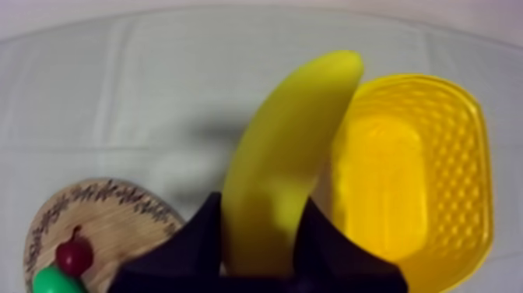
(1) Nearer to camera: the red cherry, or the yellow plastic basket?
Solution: the red cherry
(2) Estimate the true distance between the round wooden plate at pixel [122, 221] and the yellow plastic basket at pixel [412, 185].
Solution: 14.5 in
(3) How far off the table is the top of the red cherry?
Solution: 1.7 in
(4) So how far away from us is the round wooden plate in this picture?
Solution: 13.1 in
